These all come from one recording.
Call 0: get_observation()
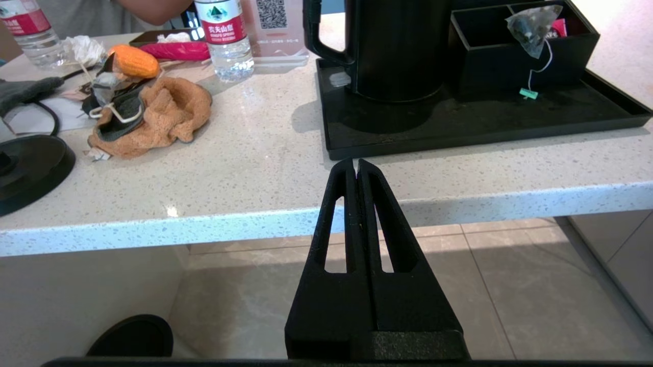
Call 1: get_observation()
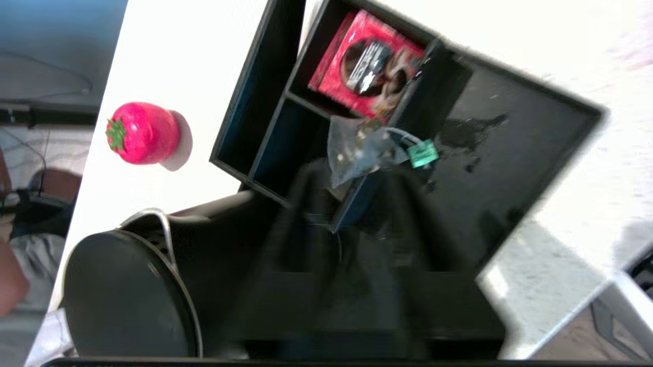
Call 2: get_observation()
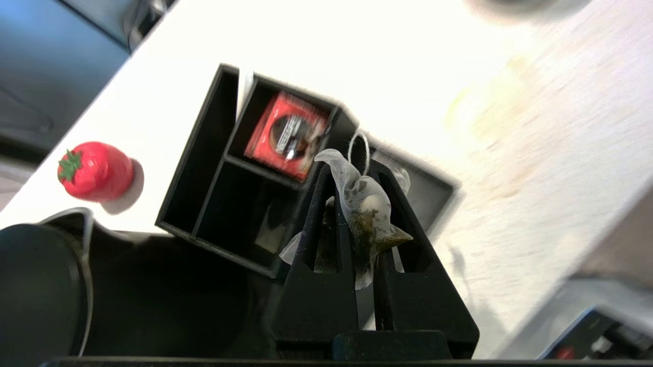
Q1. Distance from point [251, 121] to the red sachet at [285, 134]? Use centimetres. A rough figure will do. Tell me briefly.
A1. That's roughly 3 centimetres.

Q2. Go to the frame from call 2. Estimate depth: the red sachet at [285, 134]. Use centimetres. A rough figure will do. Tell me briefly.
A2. The camera is 32 centimetres from the red sachet at [285, 134].

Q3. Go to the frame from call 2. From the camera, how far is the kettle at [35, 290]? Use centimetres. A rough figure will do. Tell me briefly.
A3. 20 centimetres.

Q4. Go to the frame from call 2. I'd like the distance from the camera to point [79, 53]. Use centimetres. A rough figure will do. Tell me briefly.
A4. 136 centimetres from the camera.

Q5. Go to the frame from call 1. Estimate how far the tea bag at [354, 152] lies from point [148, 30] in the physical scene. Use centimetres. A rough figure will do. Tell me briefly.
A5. ~35 centimetres

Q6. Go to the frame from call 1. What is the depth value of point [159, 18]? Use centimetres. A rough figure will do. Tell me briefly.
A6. It's roughly 40 centimetres from the lens.

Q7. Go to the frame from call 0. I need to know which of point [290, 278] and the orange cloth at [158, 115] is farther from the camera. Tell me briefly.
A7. point [290, 278]

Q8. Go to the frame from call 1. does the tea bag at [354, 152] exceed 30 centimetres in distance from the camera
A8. No.

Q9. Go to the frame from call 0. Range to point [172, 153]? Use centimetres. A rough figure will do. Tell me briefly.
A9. About 39 centimetres.

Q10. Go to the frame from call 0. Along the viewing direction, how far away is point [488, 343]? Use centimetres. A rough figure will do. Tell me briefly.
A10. About 103 centimetres.

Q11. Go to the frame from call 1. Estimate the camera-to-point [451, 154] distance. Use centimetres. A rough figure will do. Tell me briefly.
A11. I'd estimate 28 centimetres.

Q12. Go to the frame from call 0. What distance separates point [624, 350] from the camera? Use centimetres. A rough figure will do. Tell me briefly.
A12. About 100 centimetres from the camera.

